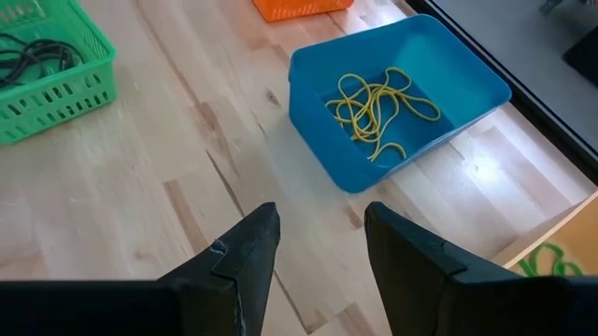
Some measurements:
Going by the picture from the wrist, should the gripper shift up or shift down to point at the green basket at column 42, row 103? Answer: up
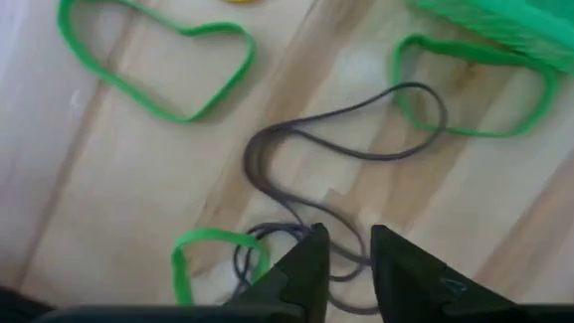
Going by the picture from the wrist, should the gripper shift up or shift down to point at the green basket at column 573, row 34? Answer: up
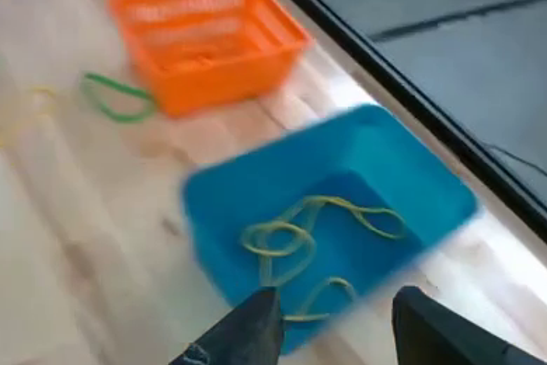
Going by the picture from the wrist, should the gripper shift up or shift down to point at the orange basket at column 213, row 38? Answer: up
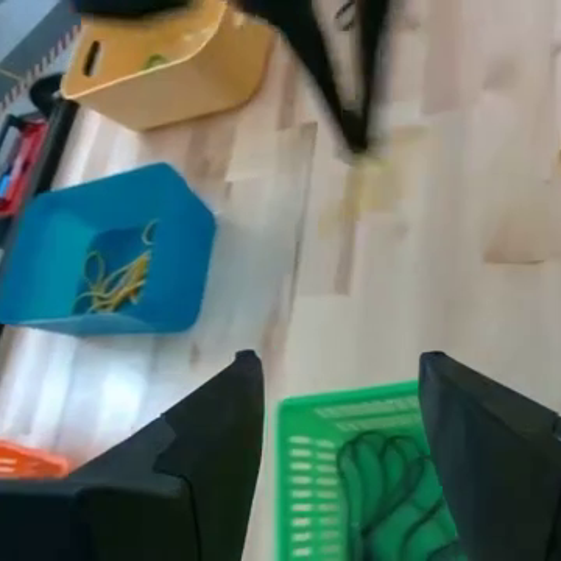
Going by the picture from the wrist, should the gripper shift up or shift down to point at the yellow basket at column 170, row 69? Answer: up
